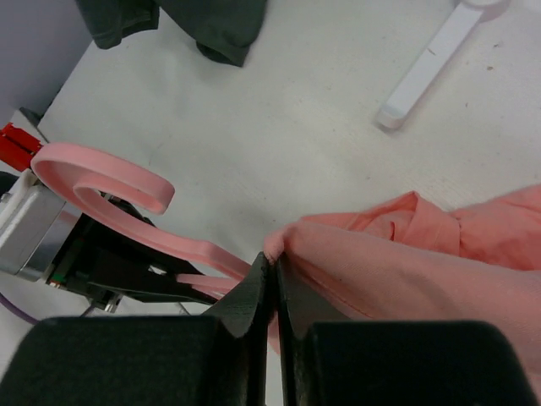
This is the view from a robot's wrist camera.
how far behind the point at 432,348, depth-wise, is the shirt at 406,254? Answer: about 14.4 centimetres
What is the depth value of the point at 95,186? Answer: about 11.0 centimetres
Pick the nearer of the point at 452,176 and the point at 434,282. Answer: the point at 434,282
Looking at this photo, what's the depth of the point at 197,88? Answer: about 50.8 centimetres
Say the depth of the point at 256,40. Answer: about 47.9 centimetres
